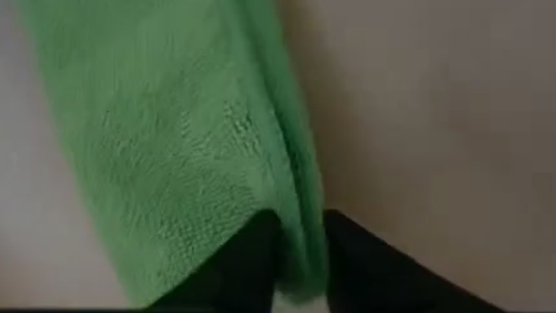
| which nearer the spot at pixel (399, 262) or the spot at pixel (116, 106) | the spot at pixel (399, 262) |
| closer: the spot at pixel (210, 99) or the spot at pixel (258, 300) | the spot at pixel (258, 300) |
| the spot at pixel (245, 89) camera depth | 12.8 centimeters |
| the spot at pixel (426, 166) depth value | 12.3 centimeters |
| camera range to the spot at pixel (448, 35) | 11.8 centimeters |
